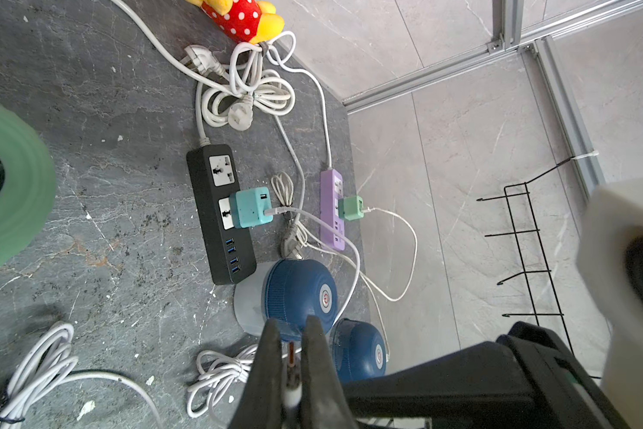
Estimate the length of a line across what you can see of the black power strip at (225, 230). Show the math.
Actual span ≈ 15.5 cm
Endpoints: (207, 146), (236, 282)
Apparent span = √((236 − 207)² + (282 − 146)²) = 139 px
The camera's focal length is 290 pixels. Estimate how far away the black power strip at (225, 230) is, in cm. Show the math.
Distance from the camera = focal length × actual span / apparent span = 290 × 15.5 / 139 = 32.3 cm
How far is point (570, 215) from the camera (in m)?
0.599
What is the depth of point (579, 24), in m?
0.640
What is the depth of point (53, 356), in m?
0.200
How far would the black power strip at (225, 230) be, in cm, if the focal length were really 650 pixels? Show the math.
Distance from the camera = focal length × actual span / apparent span = 650 × 15.5 / 139 = 72.5 cm
